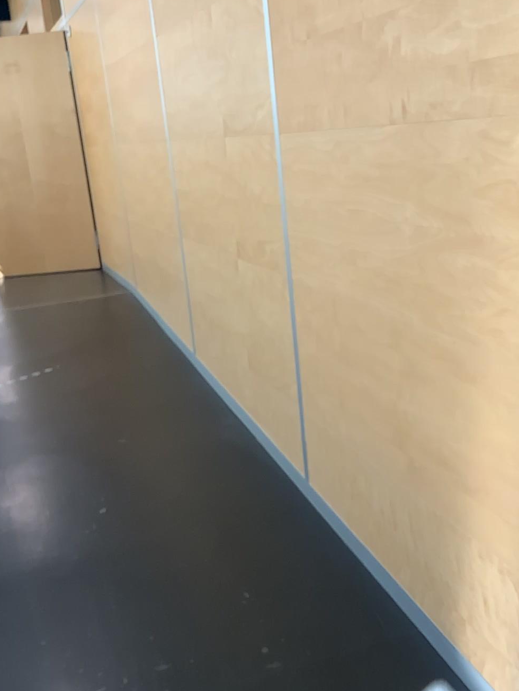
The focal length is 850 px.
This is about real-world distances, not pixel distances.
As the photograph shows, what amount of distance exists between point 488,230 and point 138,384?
2948mm

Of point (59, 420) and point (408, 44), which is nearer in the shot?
point (408, 44)

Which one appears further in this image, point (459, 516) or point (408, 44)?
point (459, 516)

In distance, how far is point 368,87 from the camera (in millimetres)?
2193

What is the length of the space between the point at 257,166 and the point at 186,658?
5.78 ft

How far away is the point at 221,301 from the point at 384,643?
1.92 metres

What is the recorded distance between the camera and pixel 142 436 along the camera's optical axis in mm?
3873

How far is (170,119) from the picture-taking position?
4.24 m

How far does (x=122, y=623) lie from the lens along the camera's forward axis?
8.43ft

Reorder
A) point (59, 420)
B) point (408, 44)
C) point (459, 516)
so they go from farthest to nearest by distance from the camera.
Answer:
point (59, 420) > point (459, 516) > point (408, 44)

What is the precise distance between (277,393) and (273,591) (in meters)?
0.90

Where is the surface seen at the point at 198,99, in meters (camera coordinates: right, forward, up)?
(-0.27, 3.71, 1.07)

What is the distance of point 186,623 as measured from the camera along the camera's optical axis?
2551 mm

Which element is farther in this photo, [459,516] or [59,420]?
[59,420]

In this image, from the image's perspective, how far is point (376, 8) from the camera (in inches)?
81.9

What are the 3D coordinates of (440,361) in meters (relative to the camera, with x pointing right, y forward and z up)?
(0.44, 2.10, -0.04)

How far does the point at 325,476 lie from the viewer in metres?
3.01

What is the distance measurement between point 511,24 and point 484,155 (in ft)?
0.86

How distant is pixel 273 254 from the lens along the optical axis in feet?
10.3

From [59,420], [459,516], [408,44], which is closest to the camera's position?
[408,44]

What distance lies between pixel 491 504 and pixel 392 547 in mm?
647

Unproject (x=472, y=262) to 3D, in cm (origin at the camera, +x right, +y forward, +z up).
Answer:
(47, 189, 18)

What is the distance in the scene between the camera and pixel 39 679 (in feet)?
7.72
